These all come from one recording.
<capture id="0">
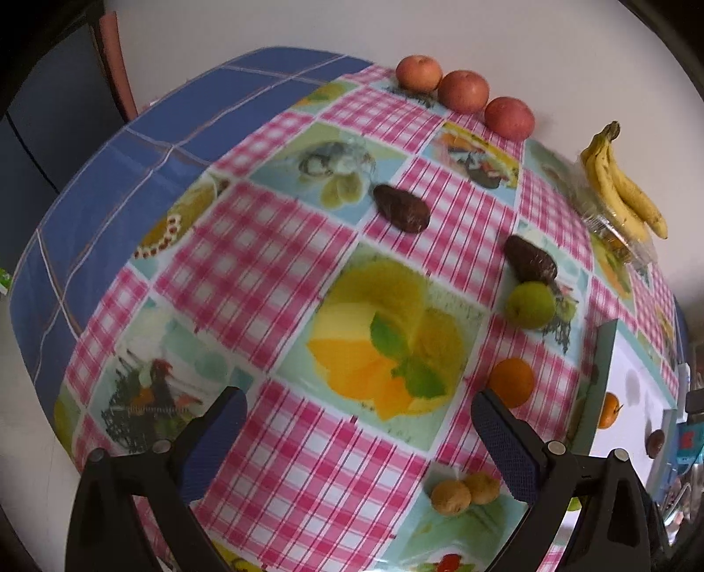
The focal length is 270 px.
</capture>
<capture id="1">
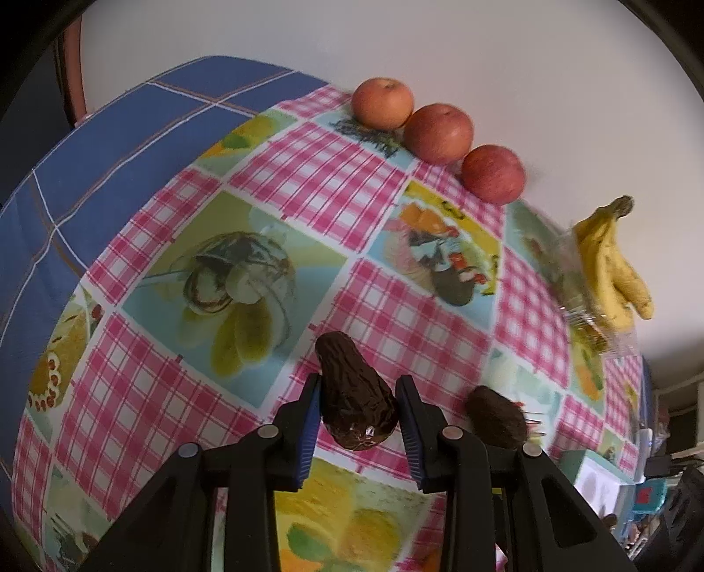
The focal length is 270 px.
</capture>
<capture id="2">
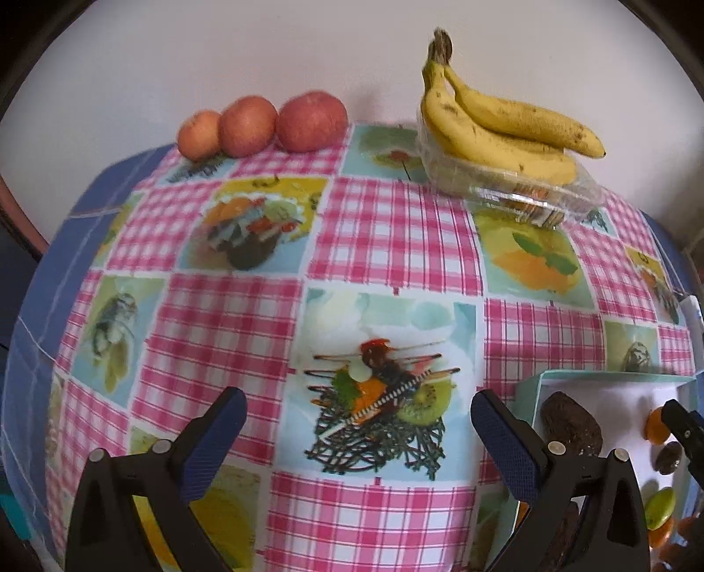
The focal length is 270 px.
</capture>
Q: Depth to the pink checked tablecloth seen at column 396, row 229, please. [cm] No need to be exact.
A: Roughly 20 cm.
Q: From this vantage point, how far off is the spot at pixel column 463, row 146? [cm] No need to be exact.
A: 16 cm, roughly.
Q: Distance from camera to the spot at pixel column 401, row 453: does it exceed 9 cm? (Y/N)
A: Y
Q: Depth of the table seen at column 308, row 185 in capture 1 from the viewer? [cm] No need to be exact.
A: 20 cm.
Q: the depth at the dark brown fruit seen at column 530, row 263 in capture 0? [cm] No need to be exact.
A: Depth: 19 cm.
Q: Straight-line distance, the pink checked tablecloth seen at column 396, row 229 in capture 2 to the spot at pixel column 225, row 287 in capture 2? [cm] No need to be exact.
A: It's about 14 cm.
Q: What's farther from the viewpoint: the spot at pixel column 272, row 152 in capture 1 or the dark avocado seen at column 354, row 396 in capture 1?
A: That's the spot at pixel column 272, row 152 in capture 1.
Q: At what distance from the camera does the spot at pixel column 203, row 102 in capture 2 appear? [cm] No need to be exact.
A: That's 26 cm.
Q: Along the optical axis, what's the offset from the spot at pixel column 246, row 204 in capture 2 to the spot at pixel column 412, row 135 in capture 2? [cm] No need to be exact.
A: It's 6 cm deeper.
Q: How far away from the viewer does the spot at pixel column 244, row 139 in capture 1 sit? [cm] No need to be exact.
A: Close to 20 cm.
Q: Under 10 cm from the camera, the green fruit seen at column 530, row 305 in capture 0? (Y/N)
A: N
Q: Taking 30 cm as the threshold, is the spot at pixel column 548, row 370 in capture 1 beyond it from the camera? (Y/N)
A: N
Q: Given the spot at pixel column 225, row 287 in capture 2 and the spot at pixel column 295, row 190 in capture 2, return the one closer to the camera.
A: The spot at pixel column 225, row 287 in capture 2, it seems.
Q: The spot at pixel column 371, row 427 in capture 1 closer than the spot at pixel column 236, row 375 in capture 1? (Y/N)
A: Y
